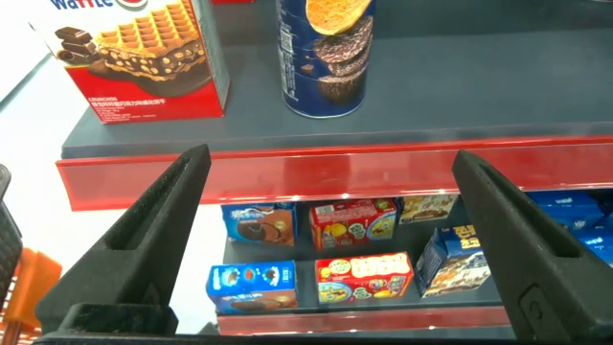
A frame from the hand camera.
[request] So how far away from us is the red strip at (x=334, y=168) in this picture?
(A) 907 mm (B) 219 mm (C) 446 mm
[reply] B
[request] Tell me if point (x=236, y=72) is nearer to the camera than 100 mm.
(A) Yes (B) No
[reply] B
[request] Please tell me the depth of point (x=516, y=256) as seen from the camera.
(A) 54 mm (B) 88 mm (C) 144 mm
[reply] B
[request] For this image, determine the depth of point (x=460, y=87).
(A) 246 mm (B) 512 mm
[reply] A
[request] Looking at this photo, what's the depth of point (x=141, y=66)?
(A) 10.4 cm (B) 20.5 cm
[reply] B
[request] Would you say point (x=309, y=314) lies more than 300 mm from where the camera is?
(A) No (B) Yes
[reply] B
